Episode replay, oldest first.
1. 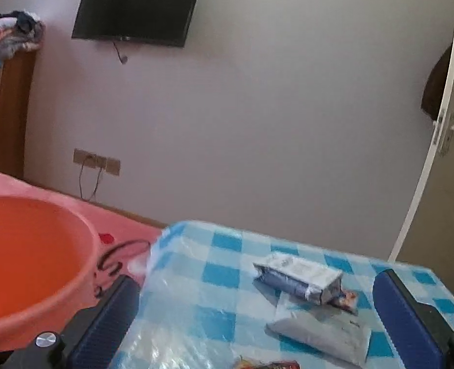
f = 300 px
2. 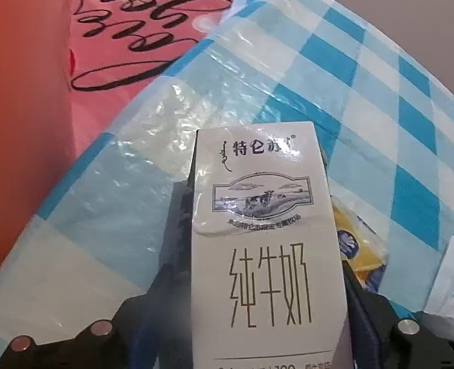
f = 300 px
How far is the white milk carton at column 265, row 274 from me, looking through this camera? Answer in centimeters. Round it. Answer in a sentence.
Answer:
Measured from the camera, the white milk carton at column 265, row 274 is 10 cm away.
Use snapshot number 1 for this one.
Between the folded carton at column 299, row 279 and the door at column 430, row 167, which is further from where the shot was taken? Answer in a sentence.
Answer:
Of the door at column 430, row 167 and the folded carton at column 299, row 279, the one with the larger depth is the door.
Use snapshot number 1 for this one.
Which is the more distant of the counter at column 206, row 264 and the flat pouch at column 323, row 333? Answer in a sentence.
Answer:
Between the counter at column 206, row 264 and the flat pouch at column 323, row 333, the greater distance from the camera belongs to the counter.
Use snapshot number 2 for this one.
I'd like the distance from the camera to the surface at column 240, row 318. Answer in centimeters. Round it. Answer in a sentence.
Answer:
In camera coordinates, the surface at column 240, row 318 has a depth of 9 cm.
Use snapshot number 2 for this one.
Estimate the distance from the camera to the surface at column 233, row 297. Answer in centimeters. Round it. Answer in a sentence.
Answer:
The estimated depth of the surface at column 233, row 297 from the camera is 10 cm.
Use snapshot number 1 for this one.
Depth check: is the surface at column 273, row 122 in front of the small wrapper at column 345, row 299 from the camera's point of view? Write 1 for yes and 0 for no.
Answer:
0
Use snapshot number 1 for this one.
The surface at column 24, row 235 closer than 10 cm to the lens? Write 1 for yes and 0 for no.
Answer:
0
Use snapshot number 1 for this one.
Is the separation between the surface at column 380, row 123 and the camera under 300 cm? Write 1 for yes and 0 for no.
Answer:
1
